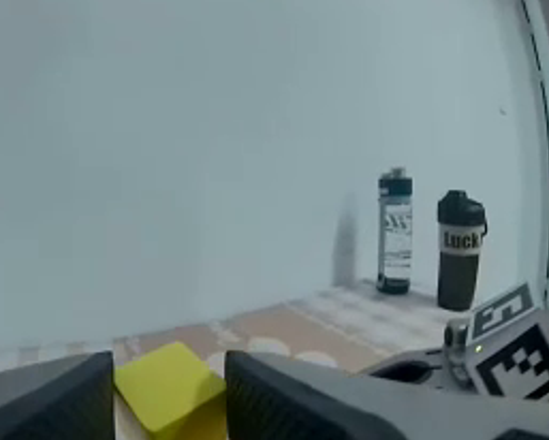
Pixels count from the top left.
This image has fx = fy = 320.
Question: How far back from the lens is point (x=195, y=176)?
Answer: 54.9 centimetres.

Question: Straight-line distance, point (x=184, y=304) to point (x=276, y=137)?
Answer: 37.1 centimetres.

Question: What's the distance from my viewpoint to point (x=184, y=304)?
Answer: 55.6 centimetres.

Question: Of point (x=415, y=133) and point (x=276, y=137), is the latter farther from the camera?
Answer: No.

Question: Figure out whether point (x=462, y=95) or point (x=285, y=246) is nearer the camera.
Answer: Point (x=285, y=246).

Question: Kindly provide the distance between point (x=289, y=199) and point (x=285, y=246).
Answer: 9.7 centimetres.

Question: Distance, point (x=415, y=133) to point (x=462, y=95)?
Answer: 43.4 centimetres.

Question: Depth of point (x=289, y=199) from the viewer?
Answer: 67.9 centimetres.

